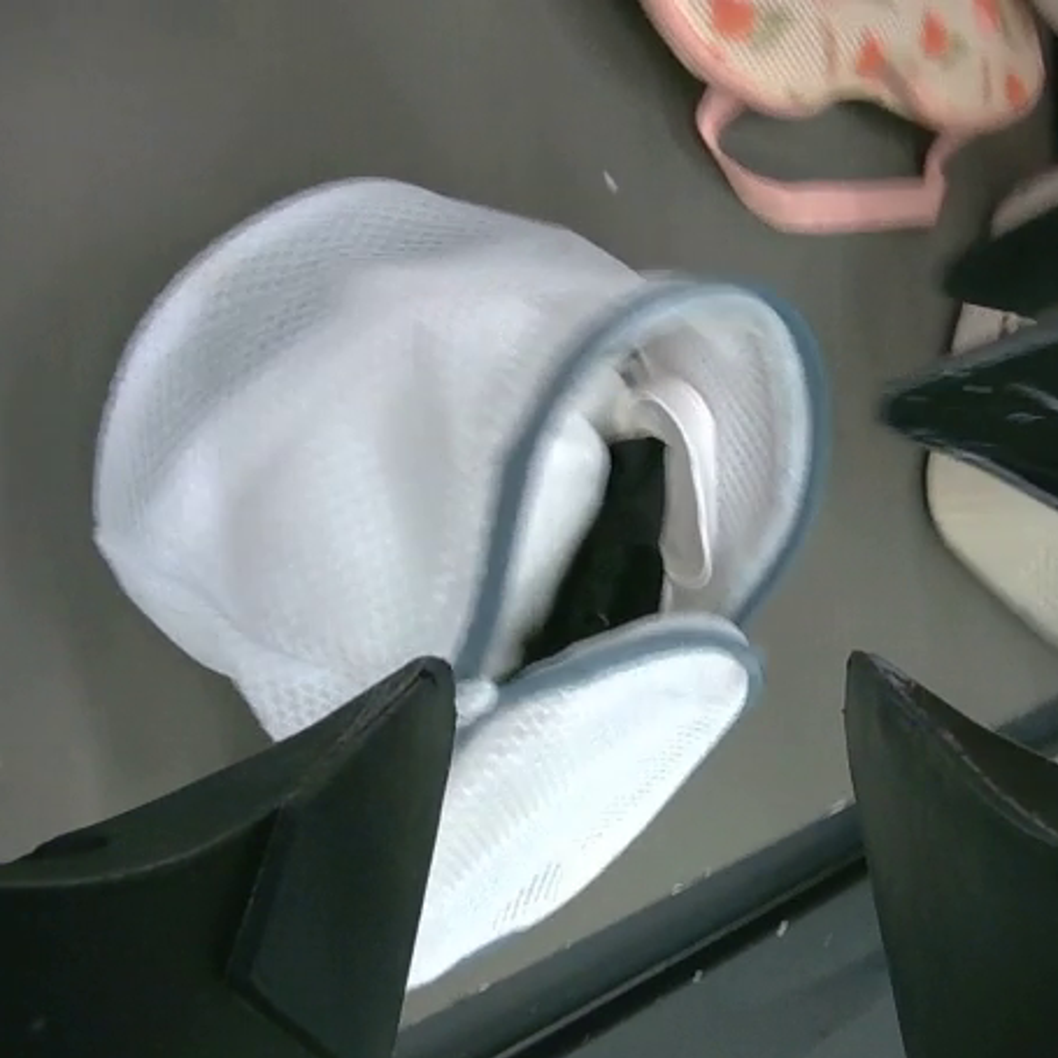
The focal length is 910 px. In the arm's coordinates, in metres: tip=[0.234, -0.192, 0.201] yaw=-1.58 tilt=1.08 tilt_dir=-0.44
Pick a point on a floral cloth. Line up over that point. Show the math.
Floral cloth: at (861, 56)
Going straight down, the gripper lands at: (303, 648)
Gap right in the image ~ 0.217 m
Gap up in the image ~ 0.254 m
Image right, in the arm's axes = (cos(yaw), sin(yaw)) = (cos(-1.58), sin(-1.58)) = (-0.009, -1.000)
Image up, in the arm's axes = (-sin(yaw), cos(yaw)) = (1.000, -0.009)
Move = gap right * image right + gap up * image up = 0.217 * (-0.009, -1.000) + 0.254 * (1.000, -0.009) = (0.252, -0.219) m
Goal = tip + move = (0.234, -0.192) + (0.252, -0.219) = (0.486, -0.411) m
Length of the move = sqrt(0.252**2 + (-0.219)**2) = 0.334 m
Already lined up (within 0.02 m)? 0.334 >= 0.02, so no
